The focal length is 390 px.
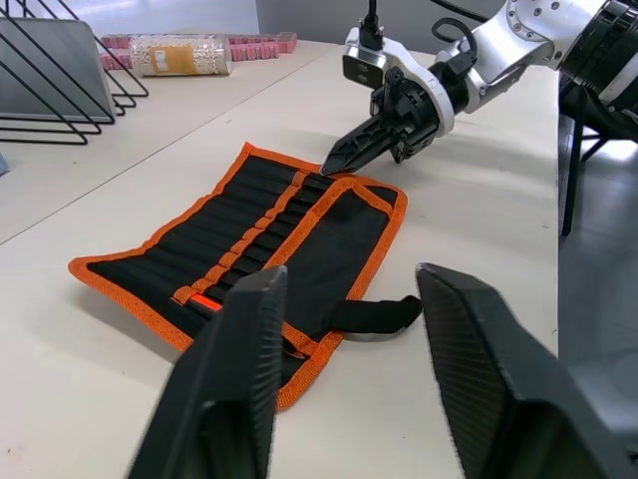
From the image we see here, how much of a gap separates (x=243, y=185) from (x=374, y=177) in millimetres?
120

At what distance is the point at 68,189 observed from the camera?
361mm

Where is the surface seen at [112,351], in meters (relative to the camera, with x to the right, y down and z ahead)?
(-0.115, 0.063, 0.219)

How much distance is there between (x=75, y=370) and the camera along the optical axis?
0.688ft

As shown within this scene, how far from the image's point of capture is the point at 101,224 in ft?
1.03

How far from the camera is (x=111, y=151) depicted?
42.0 centimetres

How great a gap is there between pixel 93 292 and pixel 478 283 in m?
0.25

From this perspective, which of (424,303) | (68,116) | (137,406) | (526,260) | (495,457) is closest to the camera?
(495,457)

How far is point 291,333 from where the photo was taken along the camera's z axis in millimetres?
223

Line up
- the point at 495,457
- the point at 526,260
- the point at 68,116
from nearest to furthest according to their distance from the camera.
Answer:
the point at 495,457
the point at 526,260
the point at 68,116

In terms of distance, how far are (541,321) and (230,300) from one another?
0.23m

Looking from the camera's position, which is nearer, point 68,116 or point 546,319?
point 546,319

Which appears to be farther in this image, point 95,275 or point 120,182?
point 120,182

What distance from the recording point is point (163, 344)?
0.22 metres

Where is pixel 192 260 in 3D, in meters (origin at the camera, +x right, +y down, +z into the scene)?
(-0.087, 0.016, 0.272)

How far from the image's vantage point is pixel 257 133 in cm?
44.4

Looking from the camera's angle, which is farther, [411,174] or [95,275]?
[411,174]

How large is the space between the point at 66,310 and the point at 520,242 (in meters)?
0.31

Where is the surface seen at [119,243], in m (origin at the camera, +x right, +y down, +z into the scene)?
(-0.148, 0.004, 0.291)

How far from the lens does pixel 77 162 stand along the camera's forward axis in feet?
1.32

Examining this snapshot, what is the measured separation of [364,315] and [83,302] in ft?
0.57

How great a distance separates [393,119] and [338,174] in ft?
0.21

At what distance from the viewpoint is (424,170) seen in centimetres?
37.4
